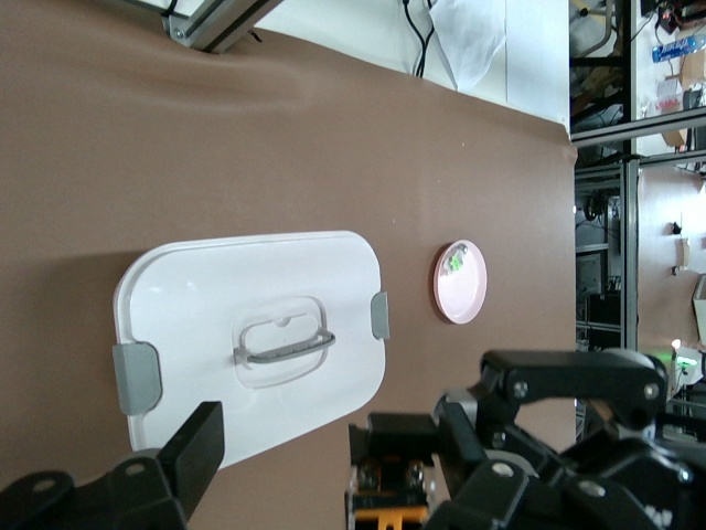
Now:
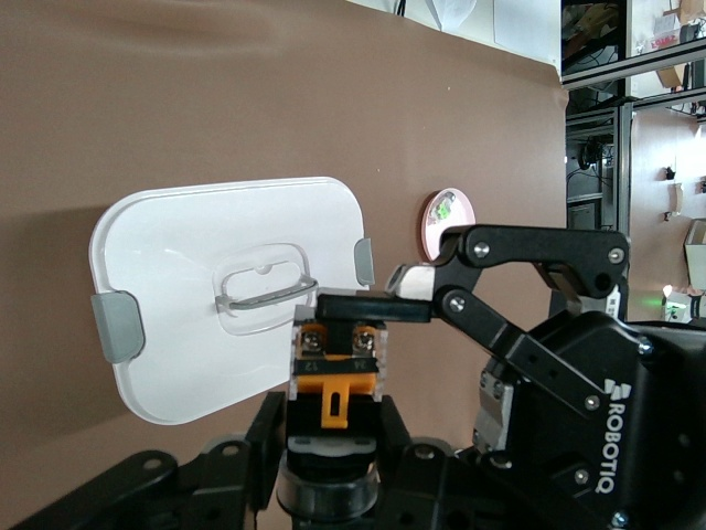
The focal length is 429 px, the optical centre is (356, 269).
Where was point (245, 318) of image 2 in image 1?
[261, 371]
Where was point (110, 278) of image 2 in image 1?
[133, 329]
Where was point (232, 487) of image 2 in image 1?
on the gripper
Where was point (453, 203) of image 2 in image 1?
[466, 255]
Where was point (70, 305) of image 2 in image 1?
[86, 349]
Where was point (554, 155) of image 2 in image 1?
[564, 210]
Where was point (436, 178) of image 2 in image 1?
[449, 230]
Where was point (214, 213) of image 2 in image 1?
[238, 266]
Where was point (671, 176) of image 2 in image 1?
[677, 231]
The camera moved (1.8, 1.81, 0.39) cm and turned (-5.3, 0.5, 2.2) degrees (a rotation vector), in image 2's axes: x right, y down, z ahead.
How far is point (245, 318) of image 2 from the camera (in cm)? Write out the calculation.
Match in image 1: (261, 371)
Lens distortion: small
With the camera's turn undone = (261, 371) rotated by (5.3, -0.5, -2.2) degrees = (262, 334)
Shift in x = 262 − 245 = 17 px
Pixels from centre = 262 − 356 = -94 px
Depth = (focal length × move right − pixels from centre × move ahead) / shift = (429 × 1.8 − (-94) × 0.39) / 17 = (772.2 − (-36.66)) / 17 = 808.86 / 17 = 47.6 cm
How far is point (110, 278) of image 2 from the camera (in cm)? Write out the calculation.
Match in image 1: (133, 329)
Lens distortion: small
With the camera's turn undone = (133, 329) rotated by (5.3, -0.5, -2.2) degrees = (132, 298)
Shift in x = 132 − 110 = 22 px
Pixels from centre = 132 − 356 = -224 px
Depth = (focal length × move right − pixels from centre × move ahead) / shift = (429 × 1.8 − (-224) × 0.39) / 22 = (772.2 − (-87.36)) / 22 = 859.56 / 22 = 39.1 cm
